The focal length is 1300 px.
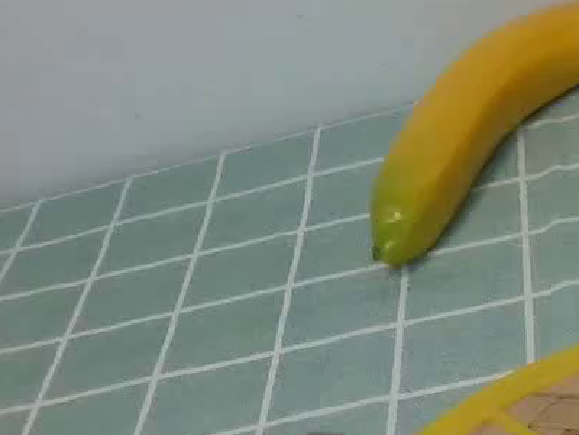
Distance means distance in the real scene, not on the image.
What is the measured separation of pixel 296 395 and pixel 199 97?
20.8 centimetres

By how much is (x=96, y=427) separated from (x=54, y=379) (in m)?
0.042

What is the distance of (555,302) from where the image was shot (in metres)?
0.438

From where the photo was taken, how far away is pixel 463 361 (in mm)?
430

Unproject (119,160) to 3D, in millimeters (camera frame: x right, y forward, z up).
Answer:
(-80, 642, 27)

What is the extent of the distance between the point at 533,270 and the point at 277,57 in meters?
0.192

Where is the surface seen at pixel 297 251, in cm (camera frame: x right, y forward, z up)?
(0.3, 52.6, -1.4)

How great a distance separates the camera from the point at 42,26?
23.84 inches

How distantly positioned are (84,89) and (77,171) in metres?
0.046

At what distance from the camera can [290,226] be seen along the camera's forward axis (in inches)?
21.36

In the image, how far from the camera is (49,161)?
64.7cm

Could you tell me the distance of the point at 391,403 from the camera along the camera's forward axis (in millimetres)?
428

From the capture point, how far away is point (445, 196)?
0.493m

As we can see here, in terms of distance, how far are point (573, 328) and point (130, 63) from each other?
0.891 feet

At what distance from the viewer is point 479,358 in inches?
16.87

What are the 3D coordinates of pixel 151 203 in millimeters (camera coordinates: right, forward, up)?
(-61, 603, 6)

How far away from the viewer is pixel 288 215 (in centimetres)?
55.2

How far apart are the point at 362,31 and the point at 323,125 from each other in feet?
0.169
